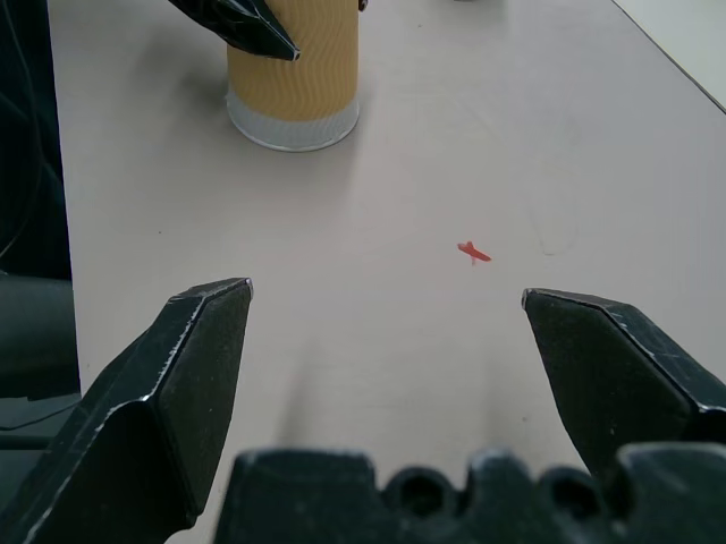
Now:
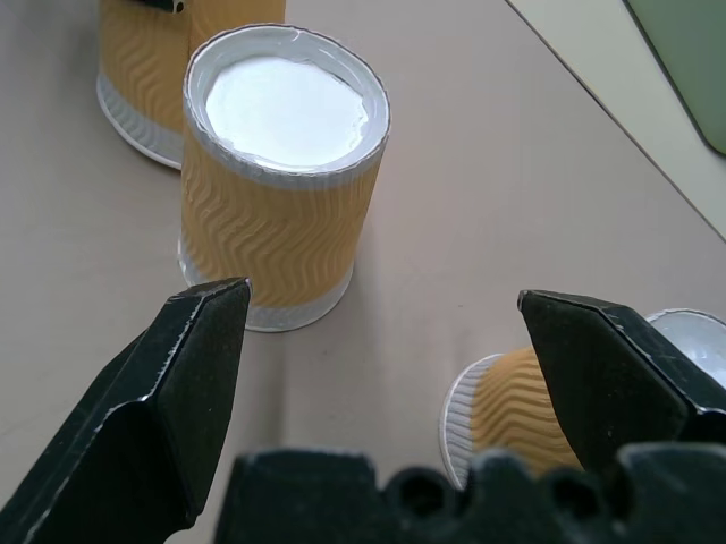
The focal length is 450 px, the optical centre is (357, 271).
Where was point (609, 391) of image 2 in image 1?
on the gripper
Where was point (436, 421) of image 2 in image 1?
out of view
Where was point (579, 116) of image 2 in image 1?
out of view
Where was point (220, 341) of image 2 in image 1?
on the gripper
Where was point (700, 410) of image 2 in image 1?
on the gripper
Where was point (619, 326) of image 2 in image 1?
on the gripper
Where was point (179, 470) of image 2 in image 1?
on the gripper
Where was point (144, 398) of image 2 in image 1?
on the gripper
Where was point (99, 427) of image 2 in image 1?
on the gripper
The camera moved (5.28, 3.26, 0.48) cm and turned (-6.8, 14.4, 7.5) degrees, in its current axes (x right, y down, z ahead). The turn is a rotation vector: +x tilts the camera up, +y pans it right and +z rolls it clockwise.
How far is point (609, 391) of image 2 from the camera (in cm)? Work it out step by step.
Same point in image 1: it moves with the camera, so can't triangulate
Depth: about 7.1 cm
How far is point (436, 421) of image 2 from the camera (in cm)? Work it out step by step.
Same point in image 1: out of view, so can't triangulate
Depth: about 17.1 cm
